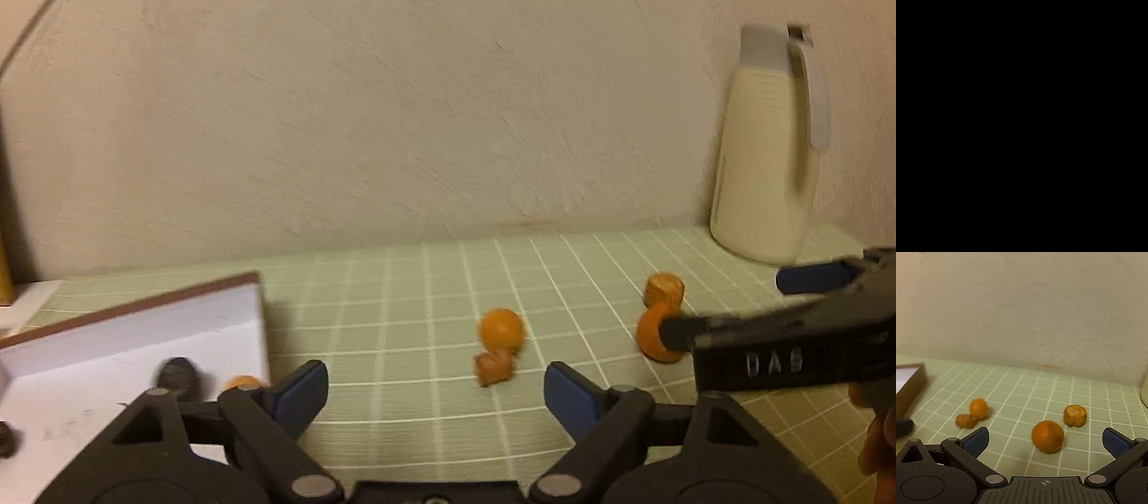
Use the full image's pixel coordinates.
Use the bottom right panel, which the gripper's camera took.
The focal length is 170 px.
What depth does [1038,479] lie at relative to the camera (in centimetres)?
5.6

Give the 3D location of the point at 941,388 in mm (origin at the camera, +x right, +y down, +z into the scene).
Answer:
(-178, 21, 360)

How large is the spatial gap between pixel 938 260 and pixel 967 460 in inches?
21.75

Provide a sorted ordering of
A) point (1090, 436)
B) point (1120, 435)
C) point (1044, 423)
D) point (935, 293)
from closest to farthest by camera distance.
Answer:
point (1120, 435), point (1044, 423), point (1090, 436), point (935, 293)

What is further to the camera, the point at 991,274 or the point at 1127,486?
the point at 991,274

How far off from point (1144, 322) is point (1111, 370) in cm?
14.6

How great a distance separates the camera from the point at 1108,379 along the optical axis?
400 mm

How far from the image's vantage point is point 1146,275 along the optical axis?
0.853ft

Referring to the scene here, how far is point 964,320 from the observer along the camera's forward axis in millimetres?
454

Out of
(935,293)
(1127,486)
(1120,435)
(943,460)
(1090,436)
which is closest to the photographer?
(1127,486)

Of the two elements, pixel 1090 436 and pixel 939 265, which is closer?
pixel 1090 436

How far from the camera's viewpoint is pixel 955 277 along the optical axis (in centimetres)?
40.3

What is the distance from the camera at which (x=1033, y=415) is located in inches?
11.28

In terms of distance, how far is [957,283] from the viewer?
0.409m

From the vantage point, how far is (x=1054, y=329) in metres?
0.392

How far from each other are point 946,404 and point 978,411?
3.50 inches

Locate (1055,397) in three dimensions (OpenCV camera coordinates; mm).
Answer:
(64, 38, 327)

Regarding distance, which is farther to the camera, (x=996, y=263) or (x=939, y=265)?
(x=939, y=265)

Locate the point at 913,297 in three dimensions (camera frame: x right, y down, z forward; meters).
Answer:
(-0.379, -0.275, 0.470)

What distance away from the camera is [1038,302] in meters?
0.375

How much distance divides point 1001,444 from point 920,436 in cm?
13.7

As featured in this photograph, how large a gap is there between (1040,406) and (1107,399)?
0.460 feet

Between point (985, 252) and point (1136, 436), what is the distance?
0.513 m
